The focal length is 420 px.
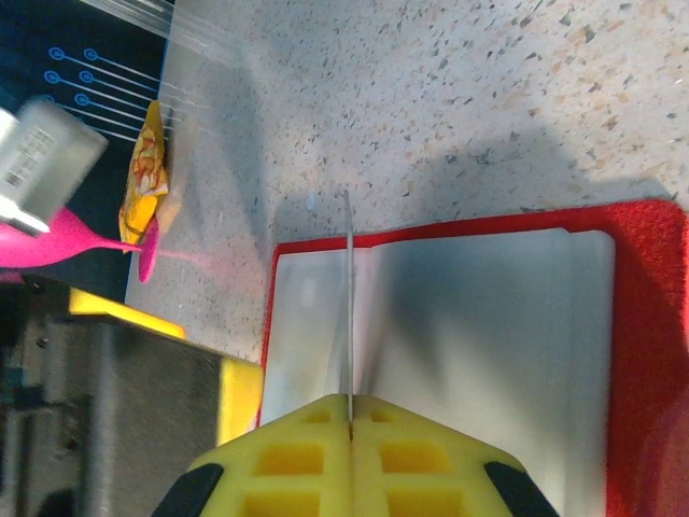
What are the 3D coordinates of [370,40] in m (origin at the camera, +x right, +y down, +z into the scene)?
(0.010, -0.093, 0.176)

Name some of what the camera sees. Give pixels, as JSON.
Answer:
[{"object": "credit cards", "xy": [350, 303]}]

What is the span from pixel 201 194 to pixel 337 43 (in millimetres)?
187

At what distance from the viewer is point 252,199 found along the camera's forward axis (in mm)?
251

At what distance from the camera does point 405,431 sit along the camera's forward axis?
7.3 cm

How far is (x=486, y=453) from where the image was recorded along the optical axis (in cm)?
6.5

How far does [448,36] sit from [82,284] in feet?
2.00

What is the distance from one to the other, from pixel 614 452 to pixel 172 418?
109 millimetres

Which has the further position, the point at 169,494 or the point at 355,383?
the point at 355,383

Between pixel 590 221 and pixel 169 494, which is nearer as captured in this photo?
pixel 169 494

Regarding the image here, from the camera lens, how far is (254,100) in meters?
0.28

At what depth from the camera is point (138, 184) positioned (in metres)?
0.46

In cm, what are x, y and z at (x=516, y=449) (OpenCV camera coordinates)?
(3.9, 4.3, 9.7)

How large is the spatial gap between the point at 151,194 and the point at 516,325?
1.386 ft

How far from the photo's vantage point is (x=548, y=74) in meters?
0.11

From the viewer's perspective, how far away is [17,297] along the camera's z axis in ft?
0.52

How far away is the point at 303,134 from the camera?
0.695ft

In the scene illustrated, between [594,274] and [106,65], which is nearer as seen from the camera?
[594,274]
